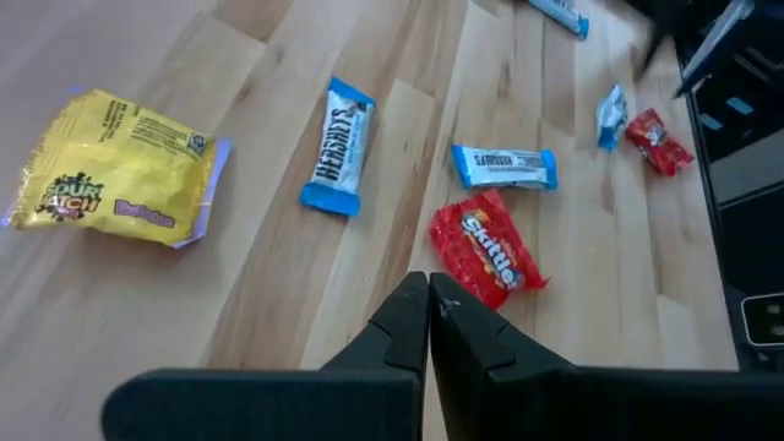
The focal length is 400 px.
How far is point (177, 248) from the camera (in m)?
0.18
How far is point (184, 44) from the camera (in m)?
0.23
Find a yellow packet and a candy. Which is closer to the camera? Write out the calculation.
Yellow packet: at (118, 169), depth ≈ 17.4 cm
Candy: at (485, 256), depth ≈ 25.4 cm
Comparison: 17.4 < 25.4
Closer to the camera: yellow packet
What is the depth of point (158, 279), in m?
0.18
